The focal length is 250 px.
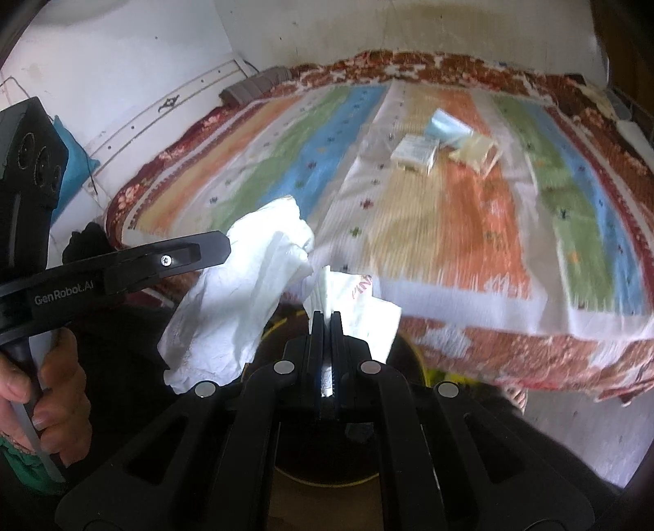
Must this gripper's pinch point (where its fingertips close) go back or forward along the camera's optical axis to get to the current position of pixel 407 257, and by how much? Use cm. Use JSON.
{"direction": "forward", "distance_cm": 16.4}

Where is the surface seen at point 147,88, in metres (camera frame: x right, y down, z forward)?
(-0.874, -0.839, 0.788)

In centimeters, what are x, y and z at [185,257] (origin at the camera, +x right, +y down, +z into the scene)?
(-6.9, -0.1, 11.2)

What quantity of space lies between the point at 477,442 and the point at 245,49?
1.815 metres

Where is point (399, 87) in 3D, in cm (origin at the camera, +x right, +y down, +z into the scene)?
(26.2, -59.5, 69.8)

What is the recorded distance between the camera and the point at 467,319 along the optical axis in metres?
0.249

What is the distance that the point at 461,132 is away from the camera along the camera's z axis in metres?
0.377

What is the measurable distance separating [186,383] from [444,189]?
0.406m

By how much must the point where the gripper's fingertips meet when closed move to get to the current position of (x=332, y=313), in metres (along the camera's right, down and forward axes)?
(0.002, -0.011, -0.013)

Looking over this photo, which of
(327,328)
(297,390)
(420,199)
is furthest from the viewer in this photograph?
(420,199)

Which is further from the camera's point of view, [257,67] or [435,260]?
[257,67]

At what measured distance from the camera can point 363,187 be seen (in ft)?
1.297

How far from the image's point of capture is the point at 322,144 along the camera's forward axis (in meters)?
0.534

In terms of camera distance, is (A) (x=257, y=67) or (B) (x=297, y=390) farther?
(A) (x=257, y=67)

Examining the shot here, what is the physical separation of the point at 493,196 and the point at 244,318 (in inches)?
15.19

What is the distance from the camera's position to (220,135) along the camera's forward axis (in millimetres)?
822

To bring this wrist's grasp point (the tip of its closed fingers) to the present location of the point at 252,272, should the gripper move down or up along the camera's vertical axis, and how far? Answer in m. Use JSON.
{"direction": "up", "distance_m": 0.029}

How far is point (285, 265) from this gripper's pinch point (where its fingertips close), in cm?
4.3

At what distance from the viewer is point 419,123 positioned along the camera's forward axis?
1.630ft

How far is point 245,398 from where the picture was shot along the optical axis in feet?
0.205

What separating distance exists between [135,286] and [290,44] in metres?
1.560

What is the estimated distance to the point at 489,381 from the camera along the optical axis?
12.24 inches

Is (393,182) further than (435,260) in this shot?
Yes

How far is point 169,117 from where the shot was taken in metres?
0.927

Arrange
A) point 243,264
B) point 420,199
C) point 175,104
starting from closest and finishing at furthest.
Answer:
point 243,264 < point 420,199 < point 175,104

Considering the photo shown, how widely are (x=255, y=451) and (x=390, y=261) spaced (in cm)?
27.3

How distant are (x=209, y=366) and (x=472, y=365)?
32.2cm
